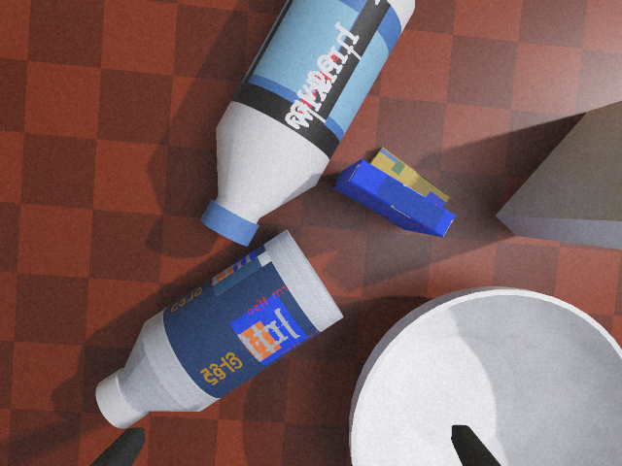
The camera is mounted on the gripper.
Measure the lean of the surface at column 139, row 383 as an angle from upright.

Around 55 deg

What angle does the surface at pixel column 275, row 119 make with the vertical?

Around 85 deg

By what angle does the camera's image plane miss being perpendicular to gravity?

Around 5 deg

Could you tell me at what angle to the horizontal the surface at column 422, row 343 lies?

Around 31 deg

